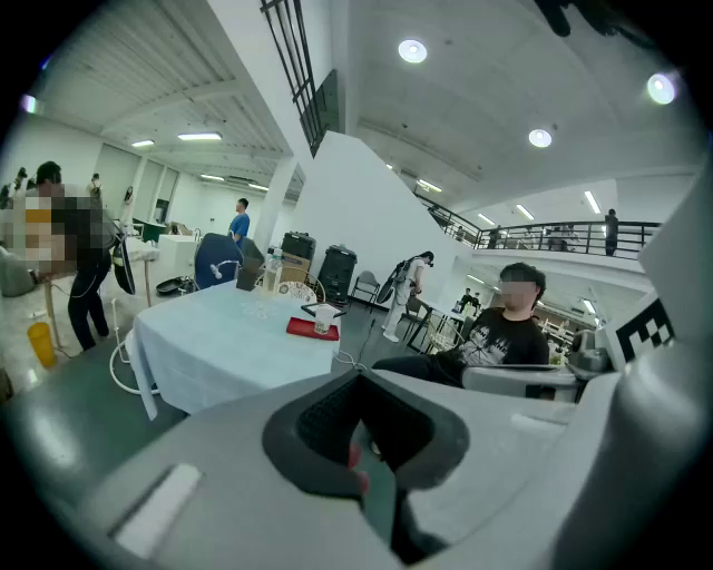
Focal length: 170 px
[request] I need the actual distance from point 416,149 to point 430,297, not the on-screen one. Measure in meters. Return JSON.
[reply] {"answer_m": 4.33}
[request] Report the depth value at point 453,151. Measure in meters. Return JSON.
[reply] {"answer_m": 3.63}
[request] What distance is point 430,297 from the camera at, in meters? Return JSON.
[reply] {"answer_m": 3.84}
[request] Please compute the straight-line distance between point 501,232 and point 472,234. Measure in meters. Return JSON.
[reply] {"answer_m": 0.97}
[request] Give me the direct distance from point 471,281 to point 453,151. Measure in meters. Return JSON.
[reply] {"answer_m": 4.09}
[request] Point 472,234 is less than 4m from camera, true? Return JSON.
[reply] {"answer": false}
[request] Give the depth of point 471,281 relative to the camera. Measure in meters. Return JSON.
[reply] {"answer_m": 5.09}
[request] From the camera's point of view, which is nearer: point 416,149 or point 354,231? Return JSON.
[reply] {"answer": "point 354,231"}
